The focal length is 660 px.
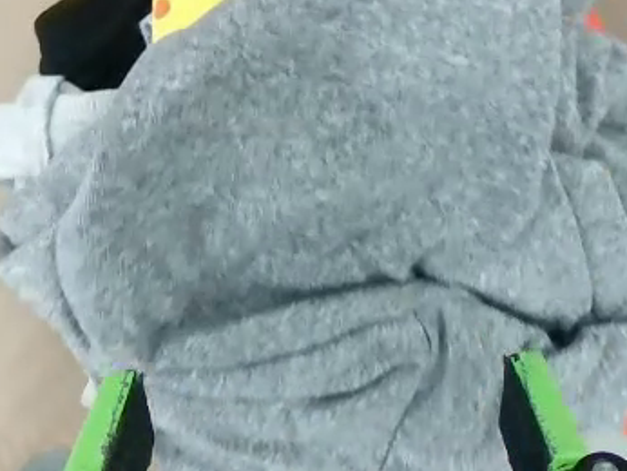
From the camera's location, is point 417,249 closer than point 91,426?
No

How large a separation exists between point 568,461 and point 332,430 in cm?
9.0

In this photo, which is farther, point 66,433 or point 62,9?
point 66,433

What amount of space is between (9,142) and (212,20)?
107 millimetres

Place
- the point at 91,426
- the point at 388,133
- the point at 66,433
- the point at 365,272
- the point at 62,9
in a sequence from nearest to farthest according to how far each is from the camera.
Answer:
1. the point at 91,426
2. the point at 388,133
3. the point at 365,272
4. the point at 62,9
5. the point at 66,433

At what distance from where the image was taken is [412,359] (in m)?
0.17

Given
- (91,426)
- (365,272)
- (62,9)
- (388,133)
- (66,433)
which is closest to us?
(91,426)

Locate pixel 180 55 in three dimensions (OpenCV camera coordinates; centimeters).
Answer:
(-2.7, -3.7, 12.9)

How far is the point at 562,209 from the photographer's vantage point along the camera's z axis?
0.16 m

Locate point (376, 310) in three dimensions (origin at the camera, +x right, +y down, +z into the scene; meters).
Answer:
(0.016, 0.019, 0.166)

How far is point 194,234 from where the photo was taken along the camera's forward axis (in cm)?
15.1

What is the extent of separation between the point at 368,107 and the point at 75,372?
22.9 cm

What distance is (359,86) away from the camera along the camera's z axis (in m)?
0.14

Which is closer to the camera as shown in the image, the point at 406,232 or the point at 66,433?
the point at 406,232

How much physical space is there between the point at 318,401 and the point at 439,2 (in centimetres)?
11.0

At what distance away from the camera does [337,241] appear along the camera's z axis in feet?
0.51

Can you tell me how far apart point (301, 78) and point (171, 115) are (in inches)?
1.12

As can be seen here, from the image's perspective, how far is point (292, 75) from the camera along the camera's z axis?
0.440ft

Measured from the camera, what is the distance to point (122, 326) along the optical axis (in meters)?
0.16

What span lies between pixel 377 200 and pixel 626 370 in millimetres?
97

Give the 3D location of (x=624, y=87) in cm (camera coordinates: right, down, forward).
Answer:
(8.2, -3.7, 15.7)

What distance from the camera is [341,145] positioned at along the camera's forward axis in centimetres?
14.4

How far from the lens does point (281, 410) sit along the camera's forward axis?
0.18m
